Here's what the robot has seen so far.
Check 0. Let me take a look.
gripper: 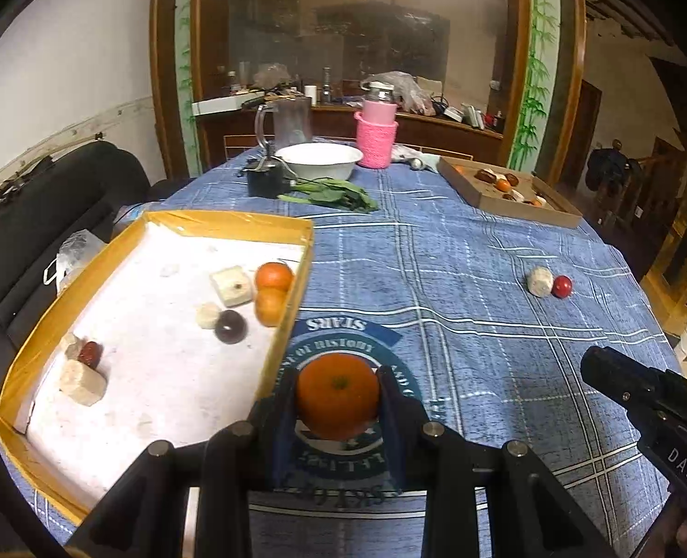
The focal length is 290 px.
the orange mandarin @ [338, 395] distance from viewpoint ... 0.095 m
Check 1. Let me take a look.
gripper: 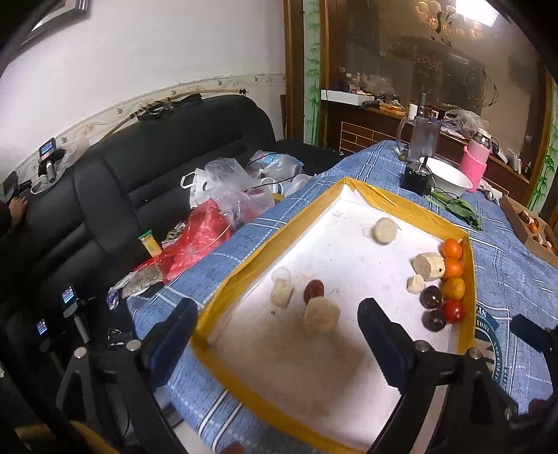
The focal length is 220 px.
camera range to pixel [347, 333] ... 0.180 m
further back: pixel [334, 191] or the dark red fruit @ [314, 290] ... Pixel [334, 191]
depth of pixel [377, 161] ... 0.473 m
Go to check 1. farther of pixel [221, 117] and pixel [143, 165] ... Pixel [221, 117]
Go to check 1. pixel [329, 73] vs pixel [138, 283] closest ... Pixel [138, 283]
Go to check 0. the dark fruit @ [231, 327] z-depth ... 0.208 m
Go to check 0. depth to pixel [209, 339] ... 0.214 m
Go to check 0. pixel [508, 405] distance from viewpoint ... 0.183 m
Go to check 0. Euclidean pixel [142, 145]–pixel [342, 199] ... 1.404 m
